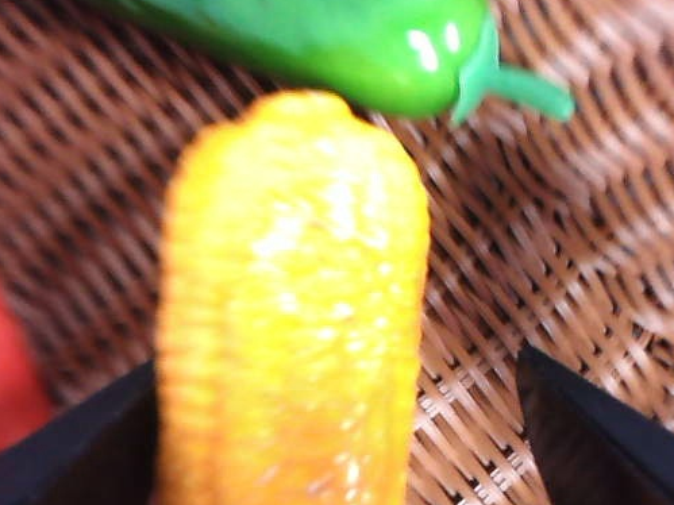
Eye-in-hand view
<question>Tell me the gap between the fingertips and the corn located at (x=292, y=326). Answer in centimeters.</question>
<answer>roughly 3.5cm</answer>
